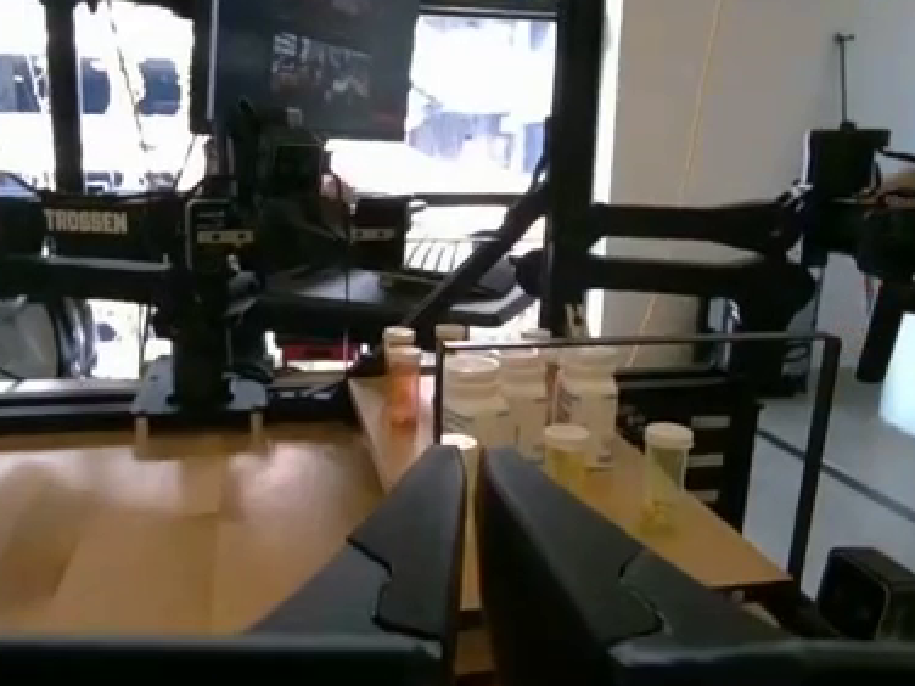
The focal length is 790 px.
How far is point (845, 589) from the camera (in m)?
0.42
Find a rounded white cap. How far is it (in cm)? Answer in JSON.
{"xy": [670, 436], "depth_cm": 46.7}
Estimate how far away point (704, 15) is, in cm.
310.0
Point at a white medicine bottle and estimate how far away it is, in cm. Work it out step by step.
Location: (590, 388)
Edge pixels: (556, 408), (616, 408)
Size in the image = 616 − 556 = 60 px
True size ≈ 4.2 cm
Depth = focal length × true size / size in the image = 790 × 4.2 / 60 = 55.3 cm
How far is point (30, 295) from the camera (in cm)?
78.2
